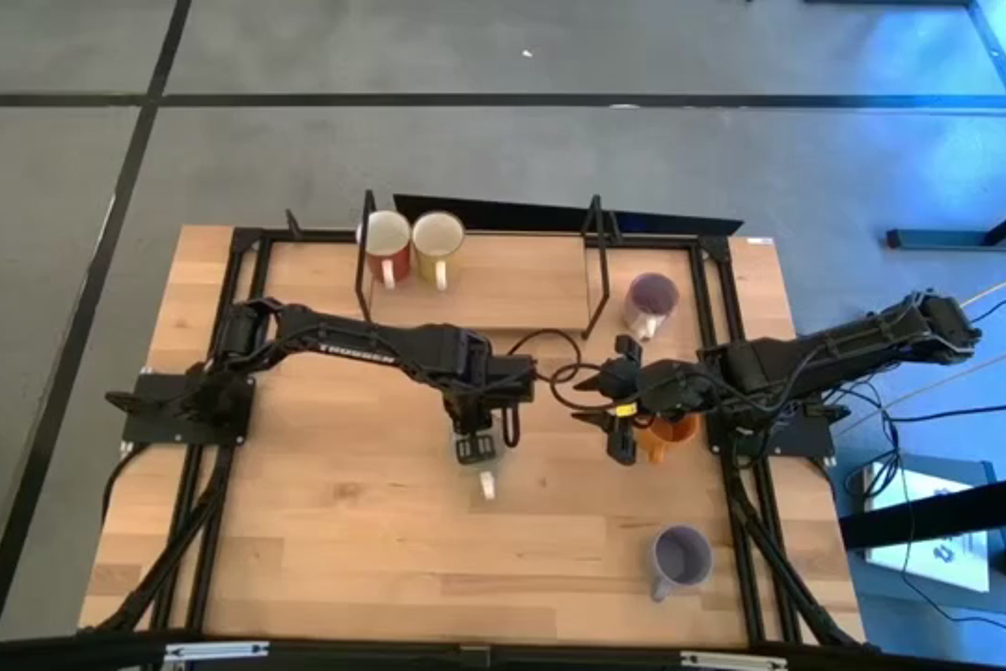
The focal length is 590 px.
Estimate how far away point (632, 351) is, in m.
0.85
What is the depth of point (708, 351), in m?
0.74
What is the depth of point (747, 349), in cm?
72.7
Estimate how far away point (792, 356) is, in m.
0.71
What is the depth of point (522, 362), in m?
0.76
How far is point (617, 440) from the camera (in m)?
0.79
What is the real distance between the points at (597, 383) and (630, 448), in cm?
11.8
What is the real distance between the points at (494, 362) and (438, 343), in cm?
8.7
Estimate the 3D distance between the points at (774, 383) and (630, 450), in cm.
19.8
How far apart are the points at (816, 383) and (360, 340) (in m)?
0.65
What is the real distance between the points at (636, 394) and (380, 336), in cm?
34.1
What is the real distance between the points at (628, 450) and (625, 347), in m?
0.15
